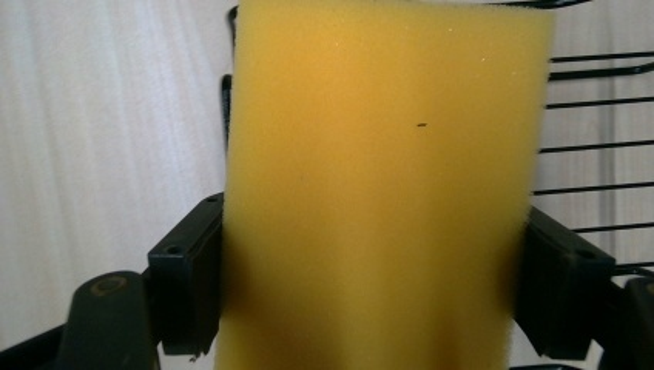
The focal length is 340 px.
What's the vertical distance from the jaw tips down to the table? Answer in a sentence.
The tips are 0.058 m up.
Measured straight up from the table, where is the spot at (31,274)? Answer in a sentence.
Its height is 0.000 m.
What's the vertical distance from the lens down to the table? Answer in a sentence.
It's 0.169 m up.
